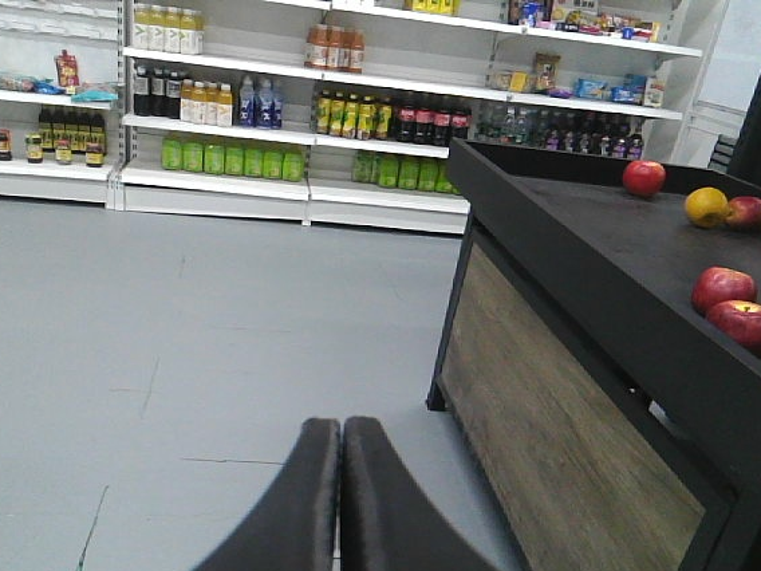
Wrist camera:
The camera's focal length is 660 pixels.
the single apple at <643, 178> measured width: 0.10 m
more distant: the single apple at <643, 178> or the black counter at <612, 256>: the single apple
